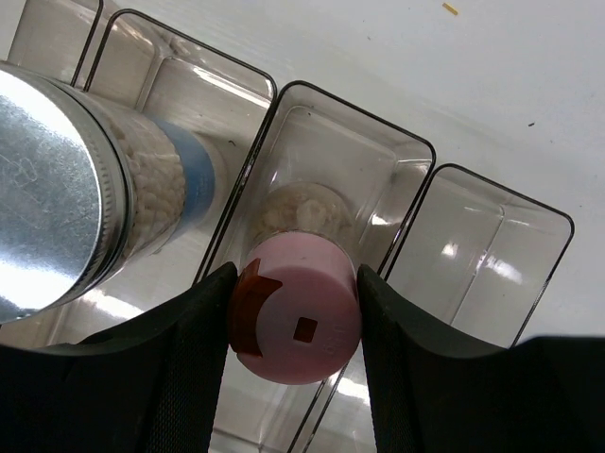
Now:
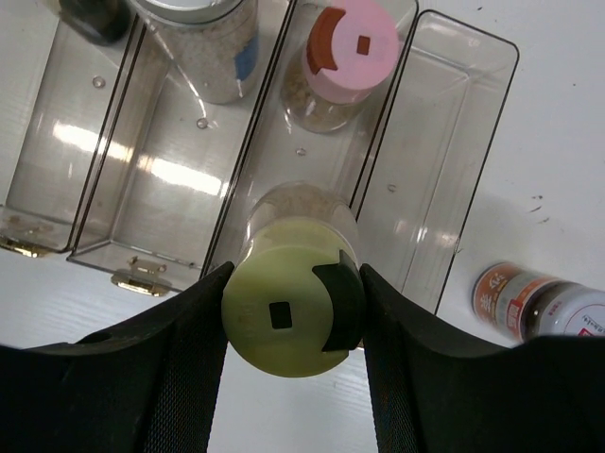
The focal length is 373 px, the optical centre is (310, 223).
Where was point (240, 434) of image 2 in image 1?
out of view
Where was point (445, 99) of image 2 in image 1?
[472, 239]
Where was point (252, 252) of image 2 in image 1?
moved
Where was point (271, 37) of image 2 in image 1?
[249, 149]
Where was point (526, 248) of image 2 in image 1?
hidden
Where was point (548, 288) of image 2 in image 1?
out of view
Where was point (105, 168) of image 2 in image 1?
hidden
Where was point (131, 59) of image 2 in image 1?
hidden
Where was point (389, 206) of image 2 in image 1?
hidden
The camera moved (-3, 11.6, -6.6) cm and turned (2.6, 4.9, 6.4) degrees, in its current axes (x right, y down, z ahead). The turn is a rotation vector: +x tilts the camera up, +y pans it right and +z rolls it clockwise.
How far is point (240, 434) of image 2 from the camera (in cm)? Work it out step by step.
Same point in image 1: out of view, so can't triangulate
Depth ≈ 31.5 cm
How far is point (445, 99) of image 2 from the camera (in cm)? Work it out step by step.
Same point in image 1: (472, 239)
Lens distortion: small
Corrected for the turn = (472, 239) rotated by (-2.6, -4.9, -6.4) degrees = (437, 239)
Disparity in y = 239 − 99 = 140 px
Pixels from centre = 239 − 223 = 16 px
Depth = (focal length × move down − pixels from centre × move ahead) / disparity = (373 × 11.6 − 16 × (-6.6)) / 140 = (4326.8 − (-105.6)) / 140 = 4432.4 / 140 = 31.7 cm
